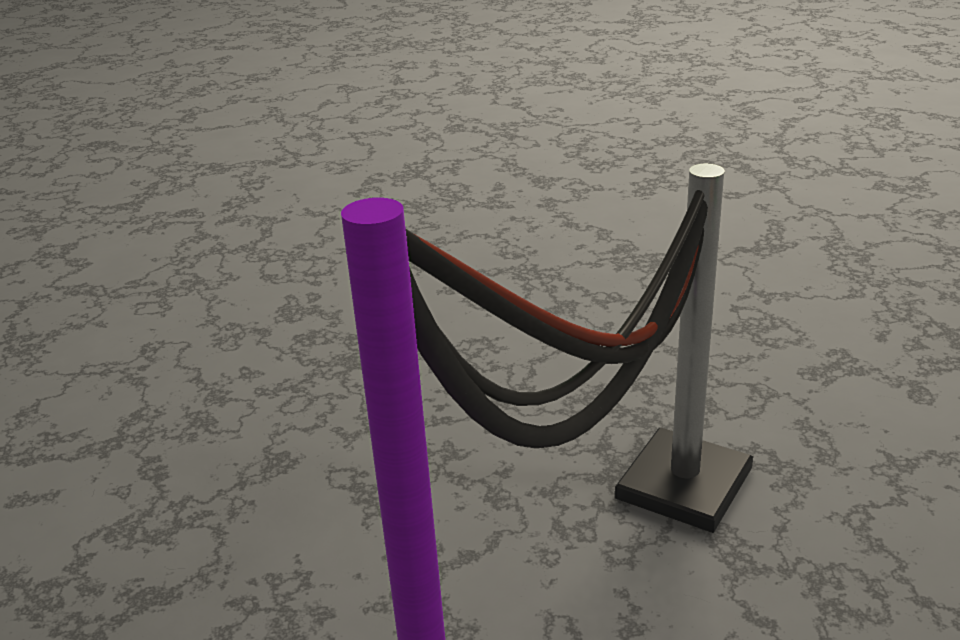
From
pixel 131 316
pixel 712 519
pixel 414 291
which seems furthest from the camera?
pixel 131 316

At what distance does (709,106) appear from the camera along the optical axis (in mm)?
1417

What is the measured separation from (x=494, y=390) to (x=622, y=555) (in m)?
0.295

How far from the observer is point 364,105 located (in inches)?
58.84

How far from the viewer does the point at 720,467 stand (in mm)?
723

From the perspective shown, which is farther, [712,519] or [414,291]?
[712,519]

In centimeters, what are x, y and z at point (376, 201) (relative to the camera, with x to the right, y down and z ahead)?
(-3.4, -3.9, 33.0)

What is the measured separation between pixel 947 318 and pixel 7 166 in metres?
1.169

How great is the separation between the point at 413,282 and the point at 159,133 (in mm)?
1200

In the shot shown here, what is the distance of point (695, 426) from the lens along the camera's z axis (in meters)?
0.691

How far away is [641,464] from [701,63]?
1.027m

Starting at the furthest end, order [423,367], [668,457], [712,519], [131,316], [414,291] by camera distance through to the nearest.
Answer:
[131,316]
[423,367]
[668,457]
[712,519]
[414,291]

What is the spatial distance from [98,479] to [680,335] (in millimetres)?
454

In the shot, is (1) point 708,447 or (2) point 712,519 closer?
(2) point 712,519

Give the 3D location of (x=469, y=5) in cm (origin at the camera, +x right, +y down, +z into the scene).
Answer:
(-2.1, -62.3, 198.4)

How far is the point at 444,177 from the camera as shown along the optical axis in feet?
4.082

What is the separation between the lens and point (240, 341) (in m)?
0.934

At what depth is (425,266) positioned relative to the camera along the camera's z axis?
0.355 m

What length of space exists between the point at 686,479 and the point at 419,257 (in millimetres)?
424

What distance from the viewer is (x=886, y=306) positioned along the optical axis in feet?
3.051

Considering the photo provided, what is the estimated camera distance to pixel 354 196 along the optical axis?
3.963 ft

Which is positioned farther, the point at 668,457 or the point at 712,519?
the point at 668,457

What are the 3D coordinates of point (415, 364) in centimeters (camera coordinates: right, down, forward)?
(-2.3, 1.6, 35.1)
